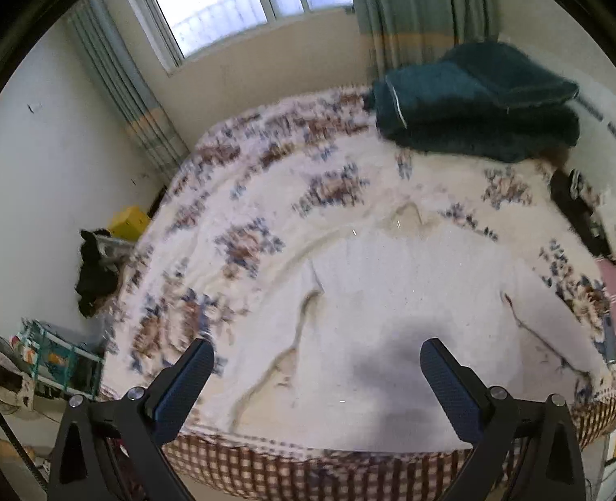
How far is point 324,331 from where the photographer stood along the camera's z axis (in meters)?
0.416

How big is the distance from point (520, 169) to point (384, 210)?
1.629 ft

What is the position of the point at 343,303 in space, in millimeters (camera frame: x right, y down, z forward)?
(63, 95, 436)

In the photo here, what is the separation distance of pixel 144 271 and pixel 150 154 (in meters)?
1.347

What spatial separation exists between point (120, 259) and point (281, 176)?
113.9 centimetres

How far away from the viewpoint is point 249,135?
1.050m

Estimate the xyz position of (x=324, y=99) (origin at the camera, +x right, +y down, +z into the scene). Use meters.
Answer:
(0.075, -0.768, 1.102)

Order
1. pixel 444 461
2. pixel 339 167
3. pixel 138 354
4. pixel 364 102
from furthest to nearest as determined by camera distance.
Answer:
pixel 364 102 > pixel 339 167 > pixel 138 354 > pixel 444 461

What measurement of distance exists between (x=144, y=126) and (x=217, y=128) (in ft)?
2.298

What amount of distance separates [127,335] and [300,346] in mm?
585

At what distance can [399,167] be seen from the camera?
0.671 meters

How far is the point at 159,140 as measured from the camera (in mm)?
1472

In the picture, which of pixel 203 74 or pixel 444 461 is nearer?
pixel 444 461

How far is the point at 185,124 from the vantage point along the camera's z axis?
1518 mm

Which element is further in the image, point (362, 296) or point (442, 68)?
point (442, 68)

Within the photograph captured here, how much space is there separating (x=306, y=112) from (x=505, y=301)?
1.084 m

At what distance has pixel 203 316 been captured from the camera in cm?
55.3

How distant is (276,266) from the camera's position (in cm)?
57.6

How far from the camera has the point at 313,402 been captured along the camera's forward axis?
13.03 inches

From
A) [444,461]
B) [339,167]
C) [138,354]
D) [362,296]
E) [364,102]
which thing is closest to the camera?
[444,461]

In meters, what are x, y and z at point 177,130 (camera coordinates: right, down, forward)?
(-0.990, -0.921, 1.555)

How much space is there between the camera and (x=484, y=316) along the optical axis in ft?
1.083

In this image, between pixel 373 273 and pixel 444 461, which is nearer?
pixel 444 461
